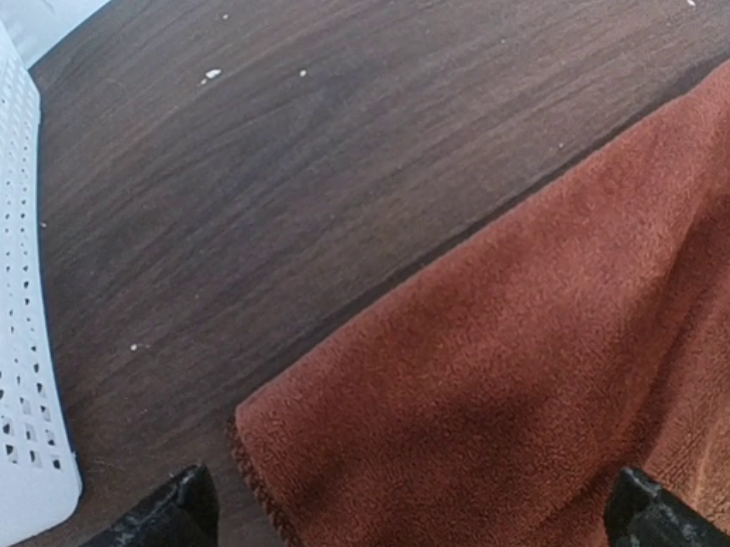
Across the image, toward the white perforated basket at (17, 418), which way does the cloth at (646, 316) need to go? Left or right? Return JSON.
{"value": "left"}
Image-space vertical direction needed to move the white perforated basket at (17, 418) onto the cloth at (646, 316): up or down? Return JSON.
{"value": "up"}
